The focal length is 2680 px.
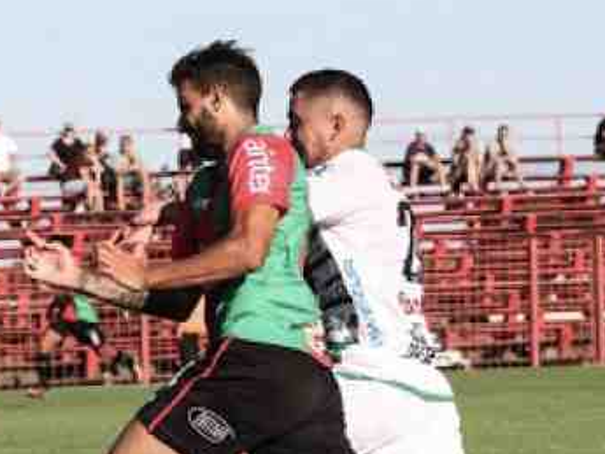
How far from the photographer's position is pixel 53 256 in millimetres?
7407

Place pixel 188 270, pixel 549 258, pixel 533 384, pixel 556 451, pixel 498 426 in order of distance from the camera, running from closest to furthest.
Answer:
pixel 188 270, pixel 556 451, pixel 498 426, pixel 533 384, pixel 549 258

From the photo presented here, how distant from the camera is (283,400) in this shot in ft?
25.1

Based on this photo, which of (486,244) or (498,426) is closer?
(498,426)

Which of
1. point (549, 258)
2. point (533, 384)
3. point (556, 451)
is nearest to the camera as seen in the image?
point (556, 451)

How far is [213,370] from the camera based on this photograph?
772 centimetres

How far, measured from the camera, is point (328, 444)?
7.65 meters

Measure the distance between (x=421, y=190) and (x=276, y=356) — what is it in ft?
121

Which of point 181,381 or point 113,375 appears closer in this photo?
point 181,381

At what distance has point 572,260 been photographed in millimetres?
40971

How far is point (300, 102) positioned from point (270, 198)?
4.23 feet

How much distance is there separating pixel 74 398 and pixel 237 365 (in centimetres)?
2636

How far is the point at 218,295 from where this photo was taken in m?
7.83

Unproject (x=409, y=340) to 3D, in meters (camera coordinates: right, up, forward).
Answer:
(0.35, -0.37, 8.77)

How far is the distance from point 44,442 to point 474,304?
17.0 m

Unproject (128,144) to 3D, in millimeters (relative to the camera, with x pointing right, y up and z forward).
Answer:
(-2693, 1278, 41639)

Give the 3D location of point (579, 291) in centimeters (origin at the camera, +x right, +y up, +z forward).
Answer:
(423, -99, 4093)

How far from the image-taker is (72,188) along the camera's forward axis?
136 ft

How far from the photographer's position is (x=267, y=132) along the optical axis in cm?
778

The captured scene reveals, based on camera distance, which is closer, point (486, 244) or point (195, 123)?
point (195, 123)

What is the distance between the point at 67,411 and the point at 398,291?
21.9 m

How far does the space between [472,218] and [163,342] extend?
271 inches

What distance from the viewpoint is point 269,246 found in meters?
7.61
